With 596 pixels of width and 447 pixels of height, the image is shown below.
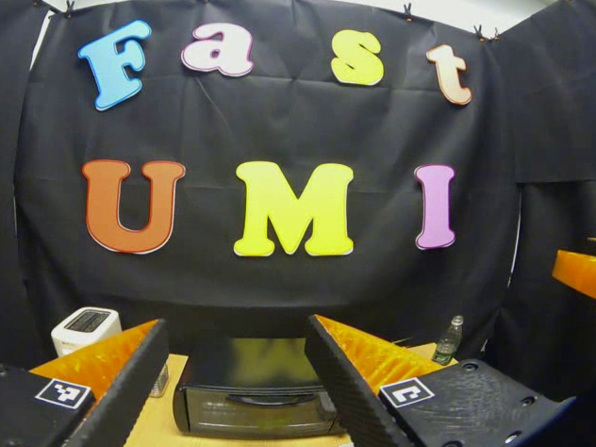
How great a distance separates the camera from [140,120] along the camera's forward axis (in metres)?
0.759

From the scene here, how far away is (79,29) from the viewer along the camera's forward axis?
64.9 cm

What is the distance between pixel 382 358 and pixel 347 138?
86.9cm

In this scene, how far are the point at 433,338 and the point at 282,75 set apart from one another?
1.164 m

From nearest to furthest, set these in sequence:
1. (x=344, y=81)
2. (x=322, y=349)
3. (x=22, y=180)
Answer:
(x=322, y=349) < (x=22, y=180) < (x=344, y=81)

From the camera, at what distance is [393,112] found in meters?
0.893

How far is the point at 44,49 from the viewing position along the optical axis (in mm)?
590

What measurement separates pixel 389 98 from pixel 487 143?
1.452 feet

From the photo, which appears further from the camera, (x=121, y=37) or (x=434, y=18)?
(x=434, y=18)

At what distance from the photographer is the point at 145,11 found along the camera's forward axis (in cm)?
71.0

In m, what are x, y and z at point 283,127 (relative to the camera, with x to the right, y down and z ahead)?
(-0.037, -0.322, 0.854)

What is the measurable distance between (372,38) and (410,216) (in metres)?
0.730

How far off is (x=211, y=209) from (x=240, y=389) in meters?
0.542

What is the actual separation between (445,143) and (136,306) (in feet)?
3.753

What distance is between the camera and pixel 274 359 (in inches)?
20.79

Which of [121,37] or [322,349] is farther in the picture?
[121,37]

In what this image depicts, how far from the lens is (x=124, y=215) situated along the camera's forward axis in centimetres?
74.5

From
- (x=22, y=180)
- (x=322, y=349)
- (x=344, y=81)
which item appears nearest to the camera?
(x=322, y=349)

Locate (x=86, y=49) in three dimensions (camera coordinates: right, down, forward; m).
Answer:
(-0.701, -0.675, 0.671)

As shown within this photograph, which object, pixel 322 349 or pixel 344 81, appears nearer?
pixel 322 349

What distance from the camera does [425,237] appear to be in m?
0.902

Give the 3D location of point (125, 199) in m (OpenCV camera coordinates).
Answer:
(-0.482, -0.070, 0.746)

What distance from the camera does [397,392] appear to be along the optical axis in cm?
7.6
